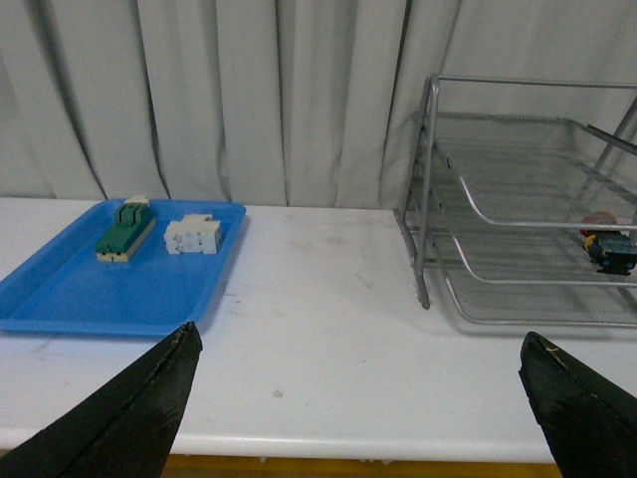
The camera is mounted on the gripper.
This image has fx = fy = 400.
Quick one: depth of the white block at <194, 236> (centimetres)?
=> 59.5 cm.
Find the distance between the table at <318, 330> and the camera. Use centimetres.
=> The table sits about 47.6 cm away.
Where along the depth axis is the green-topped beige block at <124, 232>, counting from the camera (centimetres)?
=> Approximately 60.7 cm.
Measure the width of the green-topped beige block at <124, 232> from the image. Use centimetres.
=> Around 5.9 cm, I'd say.
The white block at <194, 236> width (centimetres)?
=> 8.4 cm
